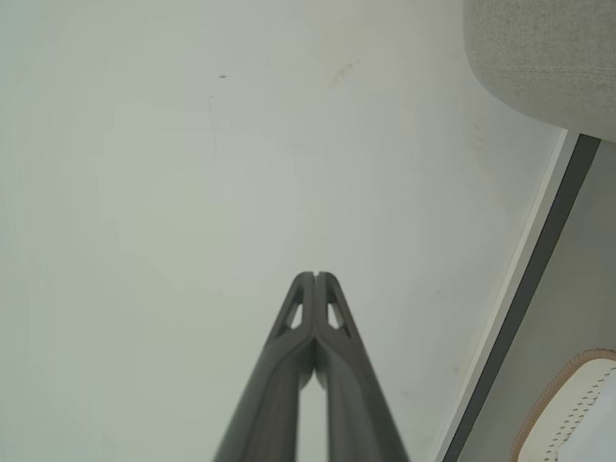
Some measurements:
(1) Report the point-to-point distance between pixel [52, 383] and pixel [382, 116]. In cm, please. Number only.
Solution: 83.3
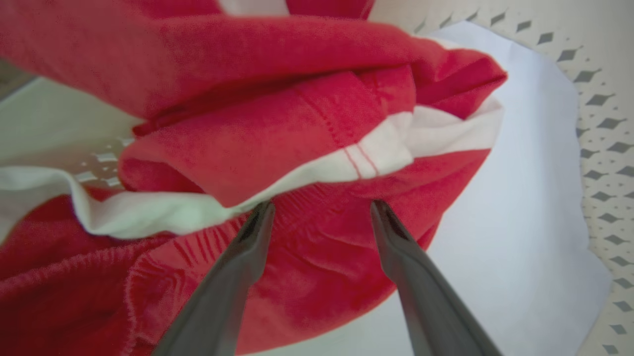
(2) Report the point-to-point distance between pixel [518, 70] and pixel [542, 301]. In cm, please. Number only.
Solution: 14.2
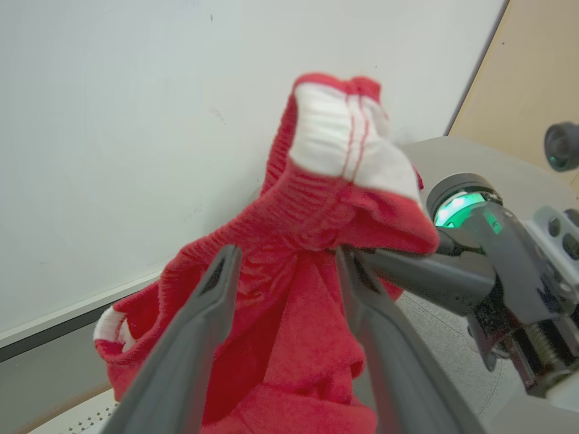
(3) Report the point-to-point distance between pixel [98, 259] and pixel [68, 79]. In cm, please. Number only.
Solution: 33.5
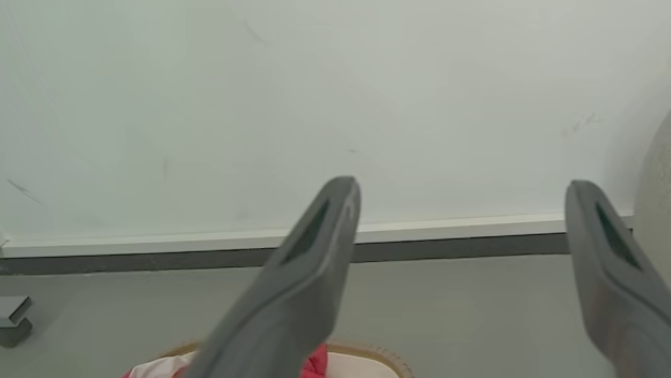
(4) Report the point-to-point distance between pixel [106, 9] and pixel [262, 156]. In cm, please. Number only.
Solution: 25.2
